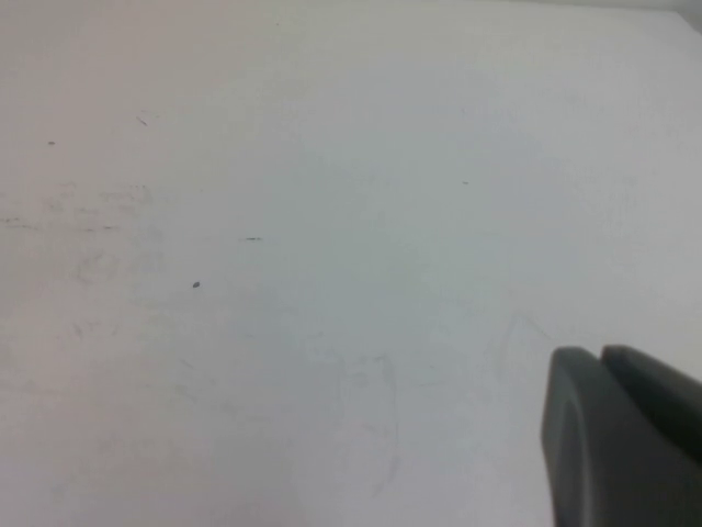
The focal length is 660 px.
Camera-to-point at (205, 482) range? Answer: The camera is 24.6cm from the point at (205, 482).
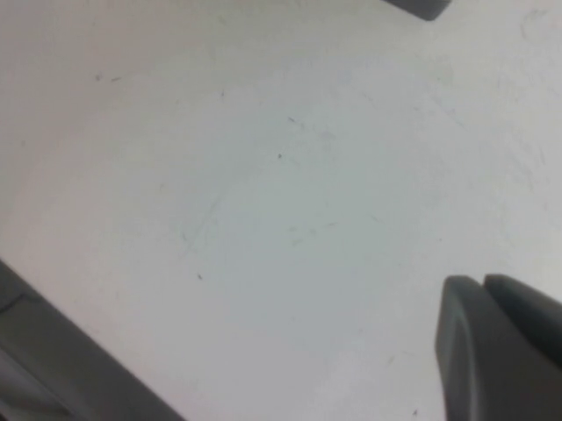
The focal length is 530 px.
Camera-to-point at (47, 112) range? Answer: The camera is 33.6cm from the point at (47, 112).
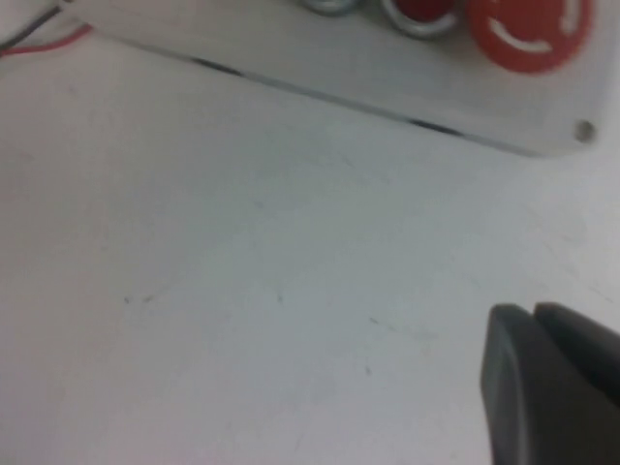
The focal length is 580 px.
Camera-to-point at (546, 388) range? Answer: The camera is 6.7cm from the point at (546, 388).
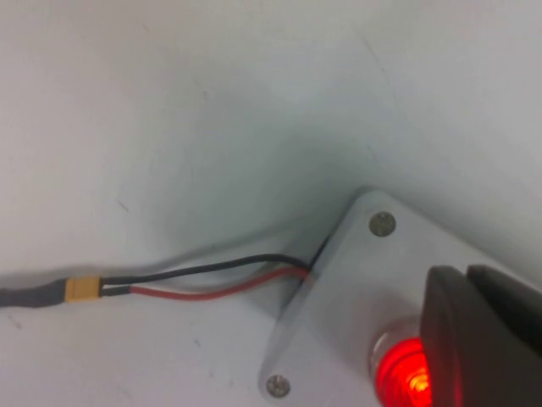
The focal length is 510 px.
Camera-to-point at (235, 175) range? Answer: The camera is 22.0cm from the point at (235, 175).
